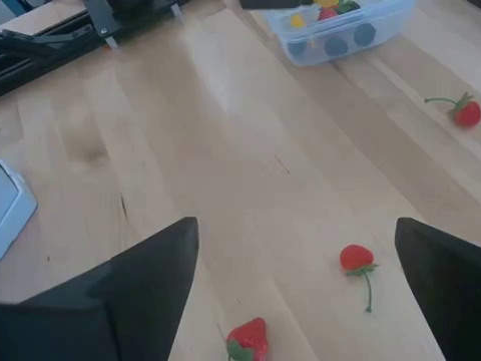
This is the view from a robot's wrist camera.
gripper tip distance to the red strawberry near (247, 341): 0.164 m
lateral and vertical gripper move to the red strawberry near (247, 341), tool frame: left by 0.031 m; down by 0.138 m
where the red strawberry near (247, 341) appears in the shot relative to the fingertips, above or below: below
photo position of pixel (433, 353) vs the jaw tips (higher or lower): lower
